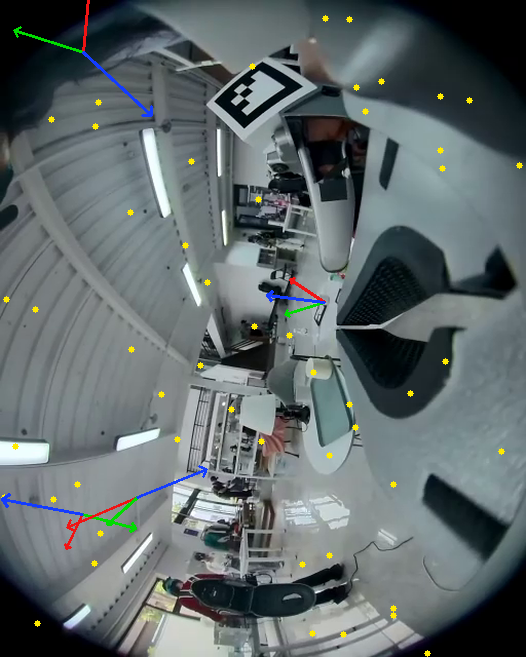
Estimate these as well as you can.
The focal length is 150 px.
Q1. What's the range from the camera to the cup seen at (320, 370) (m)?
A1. The estimated depth of the cup seen at (320, 370) from the camera is 0.59 m.

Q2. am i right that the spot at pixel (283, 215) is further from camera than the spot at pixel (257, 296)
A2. No

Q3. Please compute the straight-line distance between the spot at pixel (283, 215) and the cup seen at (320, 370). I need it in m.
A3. The 3D distance between the spot at pixel (283, 215) and the cup seen at (320, 370) comes to 3.26 m.

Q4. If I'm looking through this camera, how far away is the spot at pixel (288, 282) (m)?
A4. Along the camera's viewing axis, the spot at pixel (288, 282) is 5.17 m out.

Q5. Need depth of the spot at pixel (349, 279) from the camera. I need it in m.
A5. The range from the camera to the spot at pixel (349, 279) is 0.08 m.

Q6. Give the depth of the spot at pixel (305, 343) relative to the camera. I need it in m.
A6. The camera is separated from the spot at pixel (305, 343) by 3.01 m.

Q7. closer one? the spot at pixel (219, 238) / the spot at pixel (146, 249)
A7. Of the spot at pixel (146, 249) and the spot at pixel (219, 238), the one nearer the lens is the spot at pixel (146, 249).

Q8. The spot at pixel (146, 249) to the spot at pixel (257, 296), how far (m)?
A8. The real-world distance between the spot at pixel (146, 249) and the spot at pixel (257, 296) is approximately 3.95 m.

